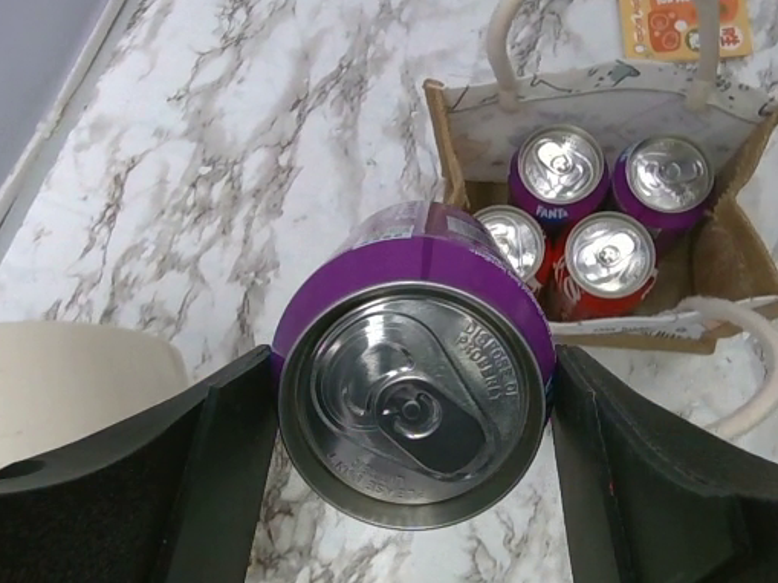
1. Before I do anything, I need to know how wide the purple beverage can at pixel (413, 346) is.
61 mm
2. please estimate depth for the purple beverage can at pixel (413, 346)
119 mm
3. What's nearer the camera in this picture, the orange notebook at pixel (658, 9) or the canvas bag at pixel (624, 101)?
The canvas bag
